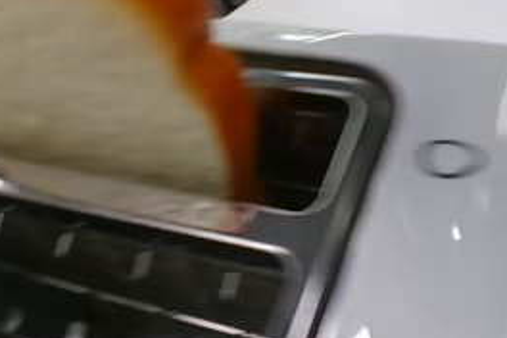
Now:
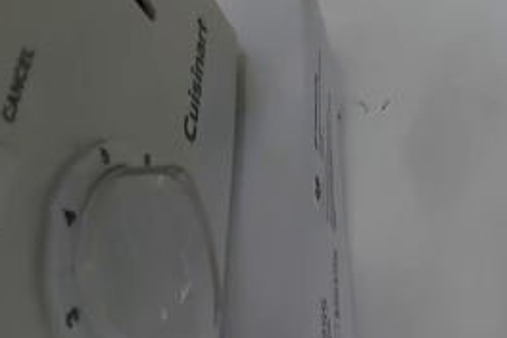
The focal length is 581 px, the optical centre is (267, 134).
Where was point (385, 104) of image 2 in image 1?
out of view
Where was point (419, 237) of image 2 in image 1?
out of view
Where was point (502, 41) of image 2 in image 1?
out of view
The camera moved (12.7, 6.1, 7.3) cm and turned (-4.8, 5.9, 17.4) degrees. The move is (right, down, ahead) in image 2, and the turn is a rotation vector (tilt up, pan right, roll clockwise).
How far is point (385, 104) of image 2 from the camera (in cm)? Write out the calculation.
In image 1: out of view, so can't triangulate
Depth by eye ≈ 26.3 cm
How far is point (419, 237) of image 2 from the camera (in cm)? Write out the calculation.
In image 1: out of view, so can't triangulate
Depth by eye ≈ 22.9 cm
